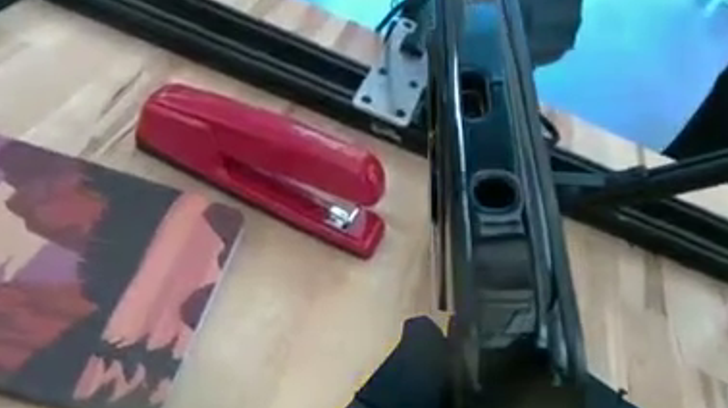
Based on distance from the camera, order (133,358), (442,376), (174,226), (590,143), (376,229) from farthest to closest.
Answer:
1. (590,143)
2. (376,229)
3. (174,226)
4. (133,358)
5. (442,376)

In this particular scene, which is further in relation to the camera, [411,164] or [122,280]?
[411,164]

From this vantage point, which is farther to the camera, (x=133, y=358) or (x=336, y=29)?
(x=336, y=29)

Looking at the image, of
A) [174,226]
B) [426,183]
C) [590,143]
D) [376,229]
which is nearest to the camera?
[174,226]

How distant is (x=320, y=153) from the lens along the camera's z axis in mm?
433

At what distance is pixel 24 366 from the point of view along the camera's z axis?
324 millimetres

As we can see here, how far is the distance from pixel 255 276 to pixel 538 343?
0.369 m

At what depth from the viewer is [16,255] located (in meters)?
0.369

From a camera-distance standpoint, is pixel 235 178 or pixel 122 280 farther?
pixel 235 178

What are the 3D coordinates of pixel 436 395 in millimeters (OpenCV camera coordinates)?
(9, 24, 76)

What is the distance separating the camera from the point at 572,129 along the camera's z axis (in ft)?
2.254

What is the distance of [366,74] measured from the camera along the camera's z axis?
0.616 meters

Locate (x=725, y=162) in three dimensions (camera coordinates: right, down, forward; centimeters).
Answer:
(29.6, -3.5, 49.0)

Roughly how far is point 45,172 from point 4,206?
3.7 cm

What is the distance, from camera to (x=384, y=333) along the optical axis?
0.414 metres

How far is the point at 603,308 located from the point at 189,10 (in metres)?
0.469

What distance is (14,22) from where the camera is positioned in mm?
550

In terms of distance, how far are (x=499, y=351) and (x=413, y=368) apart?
0.022m

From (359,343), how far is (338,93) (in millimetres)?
264

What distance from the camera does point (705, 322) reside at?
0.521 meters

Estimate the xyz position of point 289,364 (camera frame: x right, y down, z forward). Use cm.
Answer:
(-4.4, 9.7, 37.6)

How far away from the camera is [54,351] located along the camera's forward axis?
335 mm

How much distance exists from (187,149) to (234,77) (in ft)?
0.479
